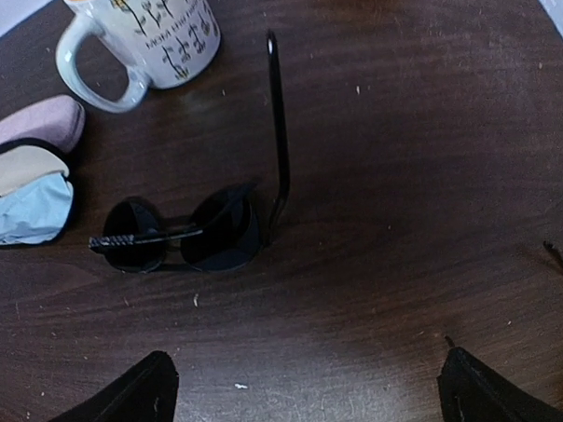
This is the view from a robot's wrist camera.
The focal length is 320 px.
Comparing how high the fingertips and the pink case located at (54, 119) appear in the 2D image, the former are lower.
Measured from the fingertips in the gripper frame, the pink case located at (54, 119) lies 23 centimetres left, 7 centimetres up and 17 centimetres forward.
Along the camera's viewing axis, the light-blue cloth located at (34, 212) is 22 centimetres out.
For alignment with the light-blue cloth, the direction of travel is left.
